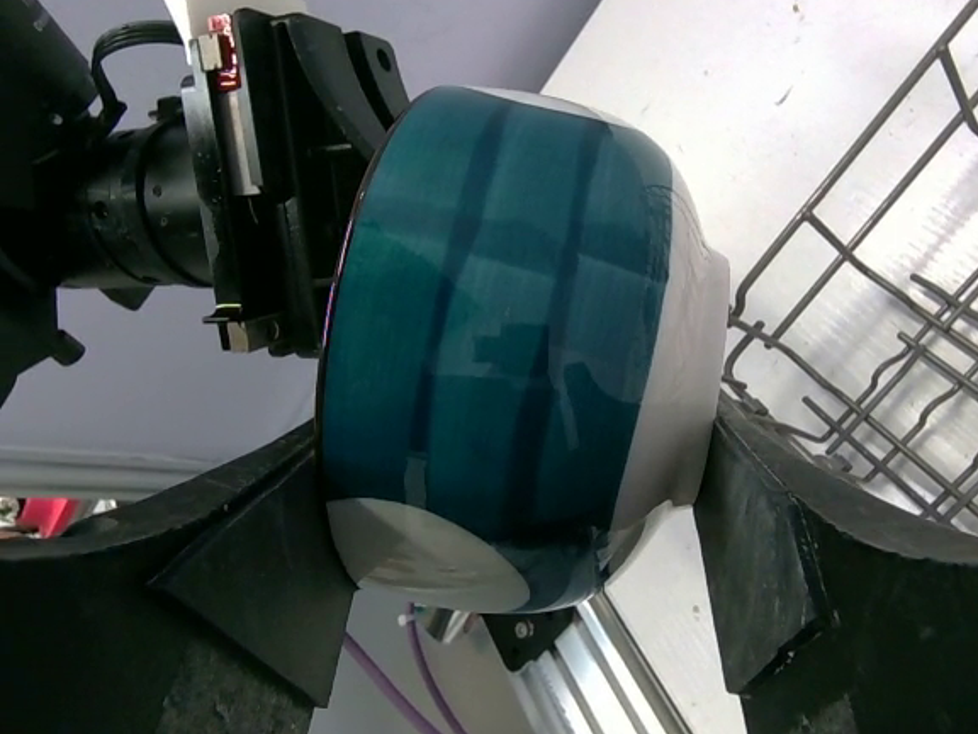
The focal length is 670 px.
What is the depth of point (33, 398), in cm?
58.3
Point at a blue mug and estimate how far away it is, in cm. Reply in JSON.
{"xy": [518, 386], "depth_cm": 10.0}
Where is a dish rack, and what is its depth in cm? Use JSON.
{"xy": [907, 327], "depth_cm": 34.4}
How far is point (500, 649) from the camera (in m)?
0.47
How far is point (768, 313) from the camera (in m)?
0.40
